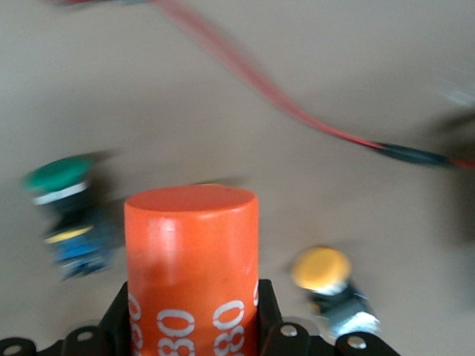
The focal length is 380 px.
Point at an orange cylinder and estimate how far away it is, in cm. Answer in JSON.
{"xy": [192, 235], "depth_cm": 11.1}
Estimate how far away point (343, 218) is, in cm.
29.3
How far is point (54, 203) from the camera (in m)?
0.247
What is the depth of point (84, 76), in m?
0.248
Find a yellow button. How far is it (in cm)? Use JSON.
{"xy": [320, 269], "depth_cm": 28.2}
